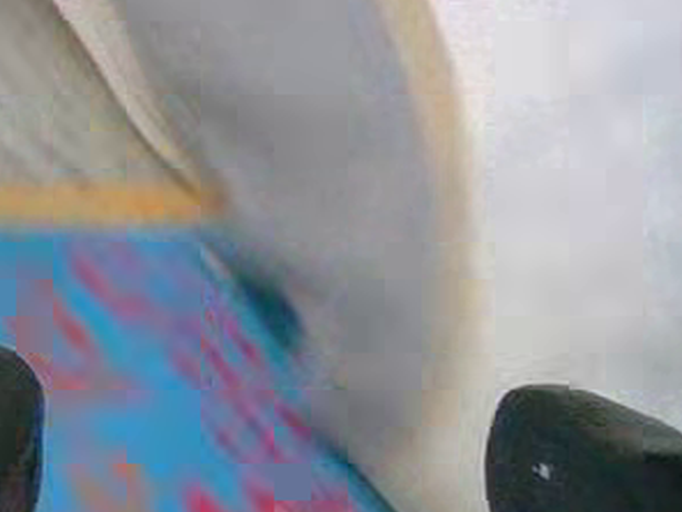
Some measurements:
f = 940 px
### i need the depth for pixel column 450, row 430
About 19 cm.

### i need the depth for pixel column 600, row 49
About 20 cm.

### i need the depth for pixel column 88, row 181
About 29 cm.

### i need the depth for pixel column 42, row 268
About 25 cm.

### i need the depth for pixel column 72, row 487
About 20 cm.

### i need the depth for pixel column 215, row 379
About 24 cm.

